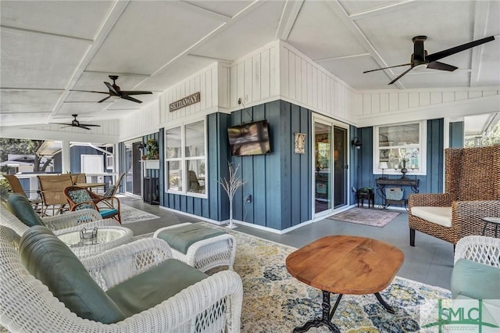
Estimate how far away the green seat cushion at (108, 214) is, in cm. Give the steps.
Opposite edges: (99, 212), (118, 212)
Actual span ≈ 30.5 cm
Span in the image = 118 - 99 = 19 px
Focal length ≈ 230 px
Distance = focal length * actual span / span in the image = 230 * 30.5 / 19 = 369.2 cm
